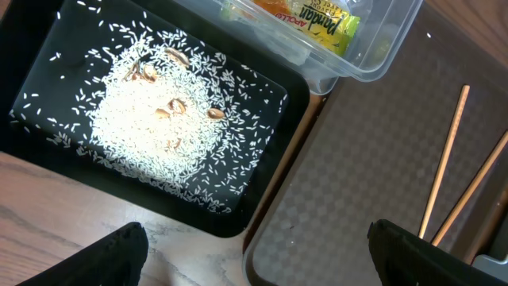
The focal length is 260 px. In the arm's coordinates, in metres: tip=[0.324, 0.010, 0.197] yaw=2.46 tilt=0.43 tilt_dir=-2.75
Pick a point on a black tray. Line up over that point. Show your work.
Black tray: pixel (33, 25)
Going straight down, the gripper lands at: (215, 158)
Offset right in the image ≈ -0.169 m
Offset up in the image ≈ 0.129 m
Image right, in the arm's axes = (cos(yaw), sin(yaw)) = (cos(2.46), sin(2.46)) = (-0.777, 0.630)
Image up, in the arm's axes = (-sin(yaw), cos(yaw)) = (-0.630, -0.777)
Move = offset right × image right + offset up × image up = -0.169 × (-0.777, 0.630) + 0.129 × (-0.630, -0.777) = (0.050, -0.207) m
Goal = tip + move = (0.324, 0.010) + (0.050, -0.207) = (0.374, -0.197) m
Distance to move = √(0.050² + (-0.207)²) = 0.213 m
Already lined up (within 0.02 m)? 0.213 ≥ 0.02, so no
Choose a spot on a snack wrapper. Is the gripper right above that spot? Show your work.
Snack wrapper: pixel (305, 16)
Going straight down, the gripper lands at: (215, 158)
Offset right in the image ≈ 0.089 m
Offset up in the image ≈ 0.151 m
Image right, in the arm's axes = (cos(yaw), sin(yaw)) = (cos(2.46), sin(2.46)) = (-0.777, 0.630)
Image up, in the arm's axes = (-sin(yaw), cos(yaw)) = (-0.630, -0.777)
Move = offset right × image right + offset up × image up = 0.089 × (-0.777, 0.630) + 0.151 × (-0.630, -0.777) = (-0.164, -0.061) m
Goal = tip + move = (0.324, 0.010) + (-0.164, -0.061) = (0.160, -0.051) m
Distance to move = √((-0.164)² + (-0.061)²) = 0.175 m
Lined up (within 0.02 m)? 0.175 ≥ 0.02, so no
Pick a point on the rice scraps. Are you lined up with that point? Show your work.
Rice scraps: pixel (159, 127)
Going straight down, the gripper lands at: (215, 158)
Offset right in the image ≈ -0.060 m
Offset up in the image ≈ 0.035 m
Image right, in the arm's axes = (cos(yaw), sin(yaw)) = (cos(2.46), sin(2.46)) = (-0.777, 0.630)
Image up, in the arm's axes = (-sin(yaw), cos(yaw)) = (-0.630, -0.777)
Move = offset right × image right + offset up × image up = -0.060 × (-0.777, 0.630) + 0.035 × (-0.630, -0.777) = (0.025, -0.065) m
Goal = tip + move = (0.324, 0.010) + (0.025, -0.065) = (0.349, -0.055) m
Distance to move = √(0.025² + (-0.065)²) = 0.070 m
Lined up (within 0.02 m)? 0.070 ≥ 0.02, so no
